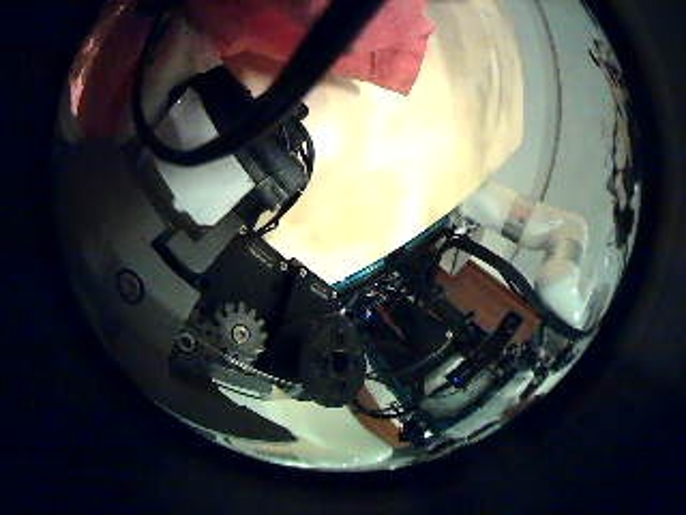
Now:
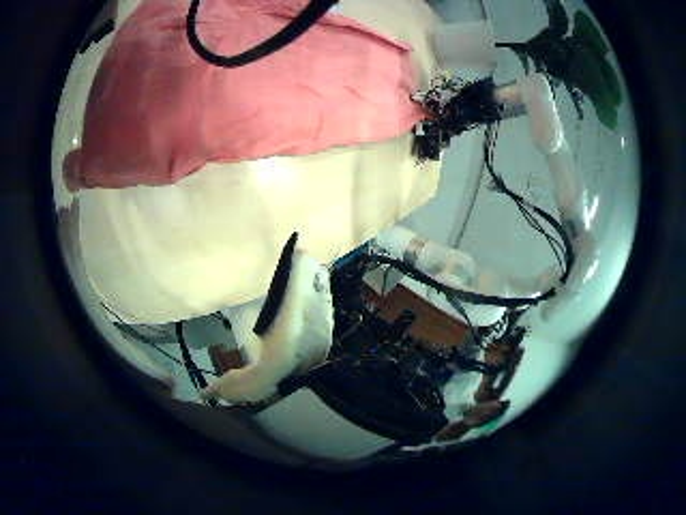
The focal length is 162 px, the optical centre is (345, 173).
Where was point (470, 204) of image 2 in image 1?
[550, 161]
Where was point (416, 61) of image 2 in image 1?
out of view
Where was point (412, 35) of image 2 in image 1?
out of view
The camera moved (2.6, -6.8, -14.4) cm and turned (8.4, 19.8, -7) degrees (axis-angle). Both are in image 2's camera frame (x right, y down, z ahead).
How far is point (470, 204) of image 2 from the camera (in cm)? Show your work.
Same point in image 1: (550, 161)
Lens distortion: too large to triangulate
Estimated depth ~ 94.3 cm
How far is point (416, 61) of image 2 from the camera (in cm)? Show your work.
Same point in image 1: out of view, so can't triangulate
Estimated depth ~ 36.5 cm
